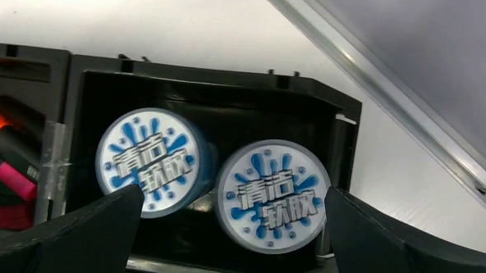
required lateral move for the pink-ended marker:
Left.
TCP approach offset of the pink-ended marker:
59 mm.
